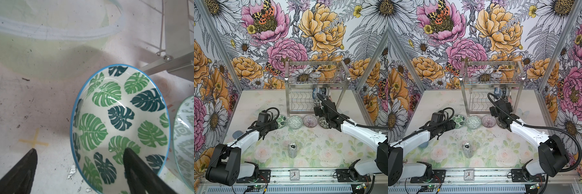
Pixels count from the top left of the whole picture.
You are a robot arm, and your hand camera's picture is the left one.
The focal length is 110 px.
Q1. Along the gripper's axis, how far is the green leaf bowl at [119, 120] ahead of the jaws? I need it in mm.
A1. 65

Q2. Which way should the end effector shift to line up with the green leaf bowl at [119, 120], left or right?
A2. right

